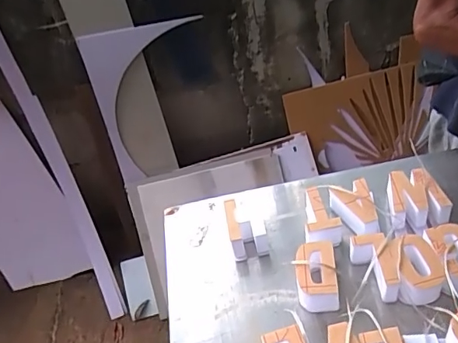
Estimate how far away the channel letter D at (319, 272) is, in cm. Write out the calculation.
Edge pixels: (311, 242), (320, 313)
Real span ≈ 9.7 cm
Apparent span = √((320 - 311)² + (313 - 242)²) = 72 px
Focal length ≈ 490 px
Distance = focal length · real span / apparent span = 490 · 9.7 / 72 = 66.0 cm
